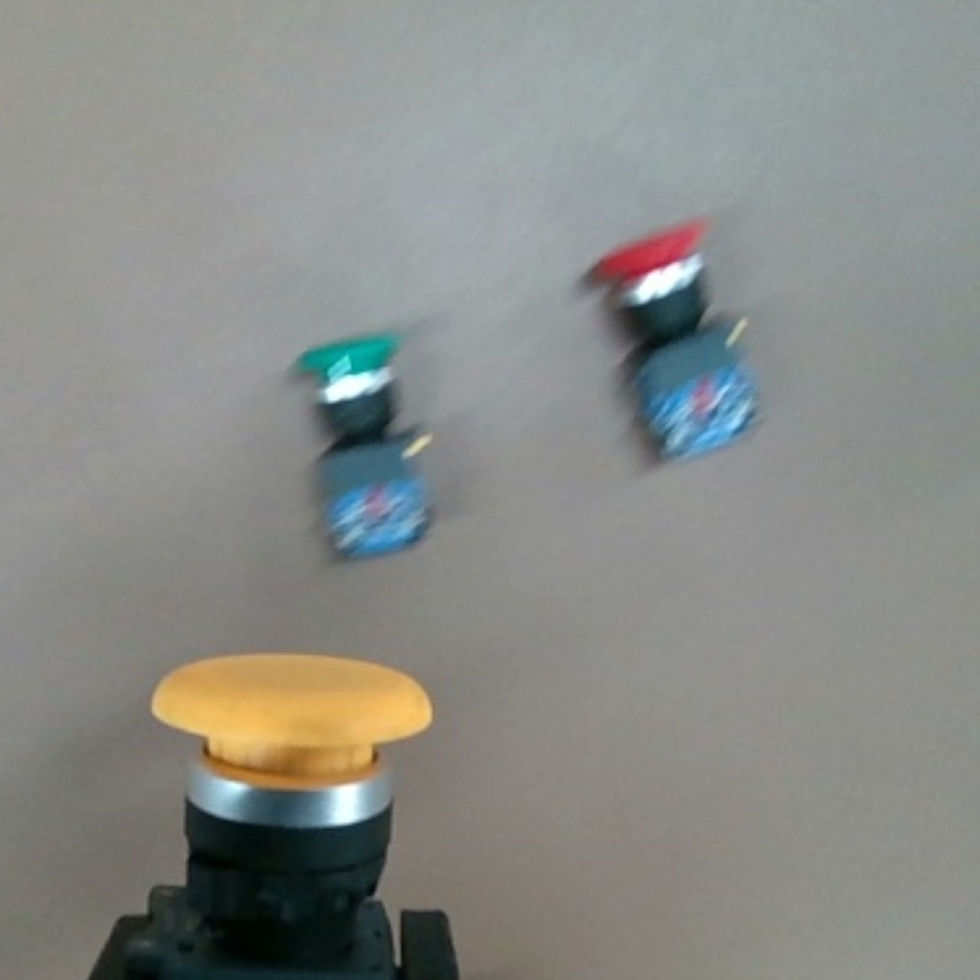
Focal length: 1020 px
what length is the yellow button
0.039 m.

From this vantage point, how far off is the yellow button?
0.140 m.

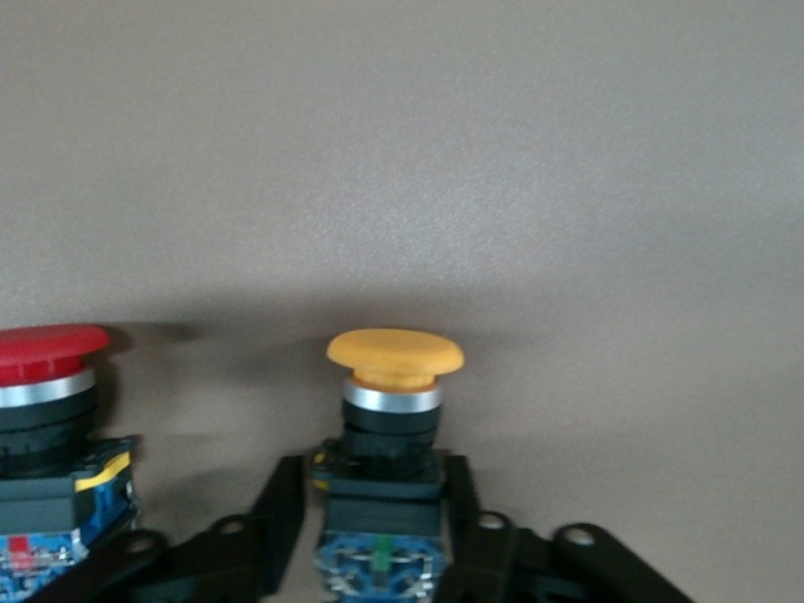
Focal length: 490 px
From this vantage point, how far off is the yellow button at pixel [386, 358]?
0.140 m.

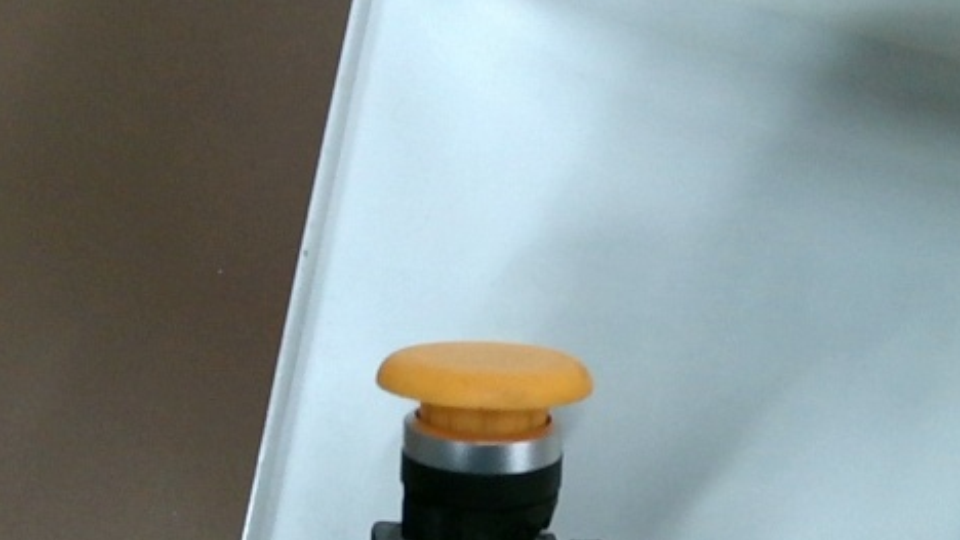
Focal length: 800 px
From this vantage point, how far off is the yellow button at pixel [487, 393]?
0.138 m.

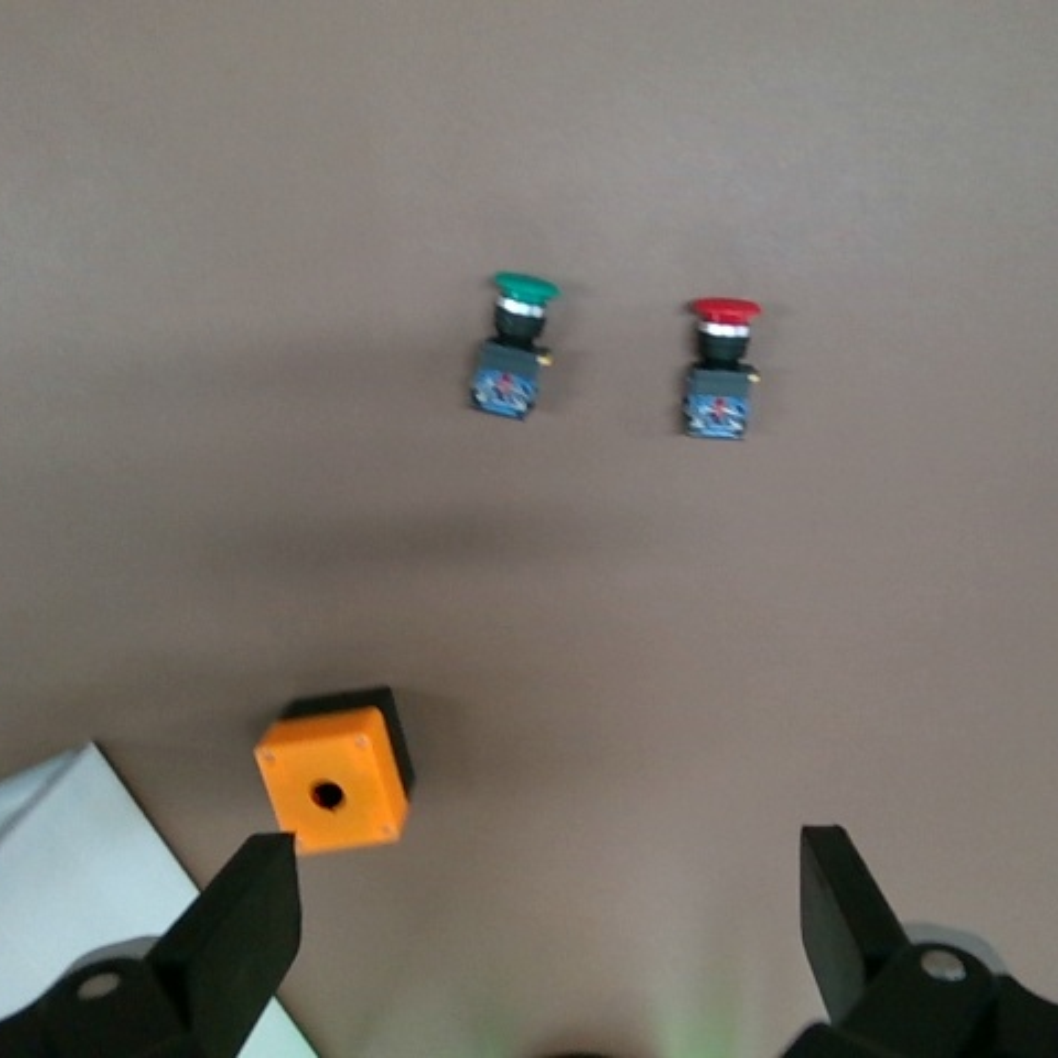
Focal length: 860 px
From this vantage point, how far off is the orange switch box?
0.522 m.

